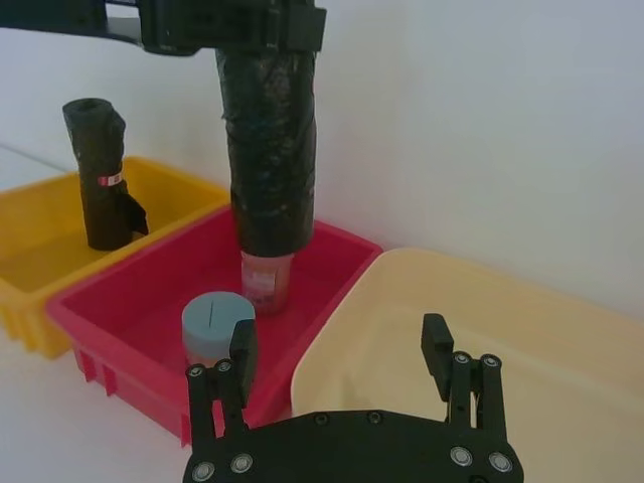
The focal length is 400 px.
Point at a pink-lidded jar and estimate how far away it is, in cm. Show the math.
Position in the image: (265, 276)
Opposite edges: (243, 283), (289, 284)
Apparent size = √((289 - 243)² + (284 - 283)²) = 46 px
Real size ≈ 4.5 cm
Distance from the camera = focal length × real size / apparent size = 400 × 4.5 / 46 = 39.1 cm
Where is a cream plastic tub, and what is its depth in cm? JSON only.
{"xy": [571, 352], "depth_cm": 38.4}
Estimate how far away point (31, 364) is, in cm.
31.7
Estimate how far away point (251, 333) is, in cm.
16.3
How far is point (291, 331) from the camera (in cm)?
38.7
